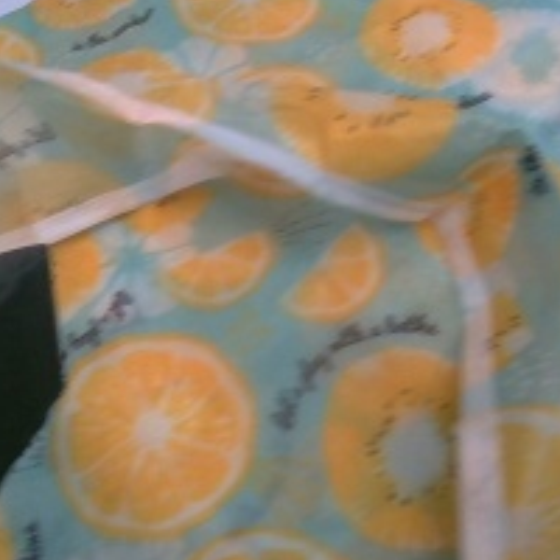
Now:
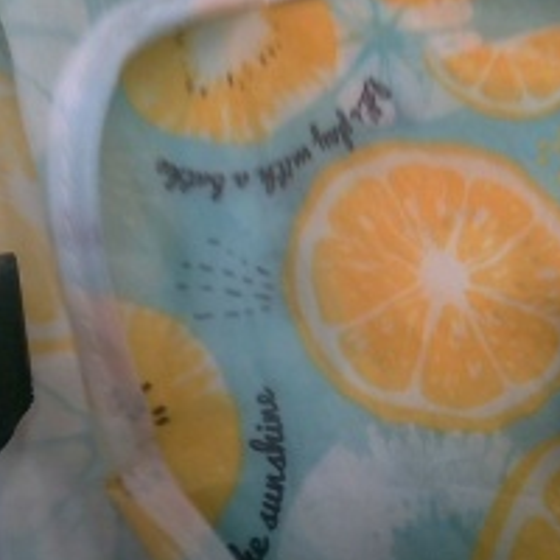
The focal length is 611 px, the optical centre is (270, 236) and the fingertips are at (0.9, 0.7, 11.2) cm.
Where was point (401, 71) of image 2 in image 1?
[140, 282]
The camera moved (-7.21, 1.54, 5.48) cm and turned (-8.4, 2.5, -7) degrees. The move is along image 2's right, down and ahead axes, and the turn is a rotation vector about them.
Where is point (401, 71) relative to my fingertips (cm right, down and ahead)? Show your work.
Same point in image 1: (140, 282)
Lens distortion: small
With the camera's turn undone = (140, 282) rotated by (8.4, -2.5, 7) degrees = (112, 174)
Disparity in x = 112 − 401 = -289 px
Pixels from centre = 112 − 270 = -158 px
Depth = (focal length × move right − pixels from centre × move ahead) ÷ disparity = (611 × (-7.21) − (-158) × 5.48) ÷ (-289) = (-4405.31 − (-865.84)) ÷ (-289) = -3539.47 ÷ (-289) = 12.2 cm
Right of the camera = (x − centre x) × depth ÷ focal length = (401 − 270) × 12.2 ÷ 611 = 2.6 cm
Down from the camera = (y − centre y) × depth ÷ focal length = (71 − 236) × 12.2 ÷ 611 = -3.3 cm
From the fingertips = (right, down, depth) − fingertips = (2.6, -3.3, 12.2) − (0.9, 0.7, 11.2) = (1.7, -4.0, 1.0) cm
Between the fingers? no
